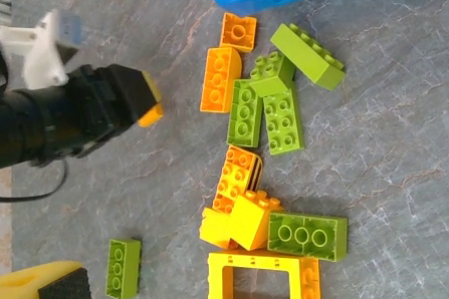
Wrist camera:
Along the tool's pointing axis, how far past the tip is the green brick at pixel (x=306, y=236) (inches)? 7.3 inches
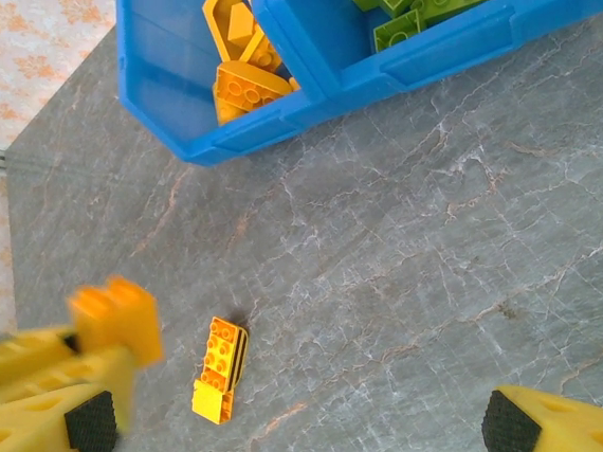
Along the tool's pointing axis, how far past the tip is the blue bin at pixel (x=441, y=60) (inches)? 7.9 inches
